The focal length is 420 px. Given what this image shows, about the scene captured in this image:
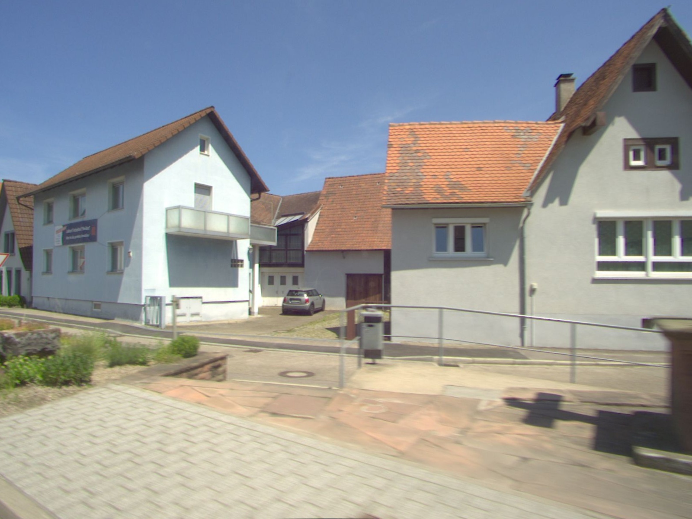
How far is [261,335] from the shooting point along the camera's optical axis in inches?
556

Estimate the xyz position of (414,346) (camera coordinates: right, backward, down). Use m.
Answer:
(1.96, -12.38, 2.43)

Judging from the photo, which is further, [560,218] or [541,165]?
[541,165]

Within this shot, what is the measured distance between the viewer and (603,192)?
12.8m

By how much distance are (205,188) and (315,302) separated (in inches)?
340

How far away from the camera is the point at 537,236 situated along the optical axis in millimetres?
12844

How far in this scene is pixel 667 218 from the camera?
12614 millimetres

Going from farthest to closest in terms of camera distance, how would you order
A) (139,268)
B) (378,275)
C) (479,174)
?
(378,275) > (139,268) > (479,174)

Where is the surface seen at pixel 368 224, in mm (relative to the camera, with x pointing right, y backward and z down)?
(1393, -27427, -2172)

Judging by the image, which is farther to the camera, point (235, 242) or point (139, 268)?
point (235, 242)

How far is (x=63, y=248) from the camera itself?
21.2m

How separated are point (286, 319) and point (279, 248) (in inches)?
318

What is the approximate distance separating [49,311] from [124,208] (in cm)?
831

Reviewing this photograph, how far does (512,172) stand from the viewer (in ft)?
45.1

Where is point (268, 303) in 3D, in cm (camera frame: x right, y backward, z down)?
(-526, -2860, 287)

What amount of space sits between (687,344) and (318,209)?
26.7 metres

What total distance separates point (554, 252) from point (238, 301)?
13.8 meters

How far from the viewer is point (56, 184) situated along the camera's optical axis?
20.1m

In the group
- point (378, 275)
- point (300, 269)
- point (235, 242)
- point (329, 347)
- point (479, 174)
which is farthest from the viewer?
point (300, 269)

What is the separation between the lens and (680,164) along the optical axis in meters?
12.7

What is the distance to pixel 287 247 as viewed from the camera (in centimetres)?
2794

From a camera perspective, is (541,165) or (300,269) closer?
(541,165)

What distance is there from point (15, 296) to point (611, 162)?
97.2 ft
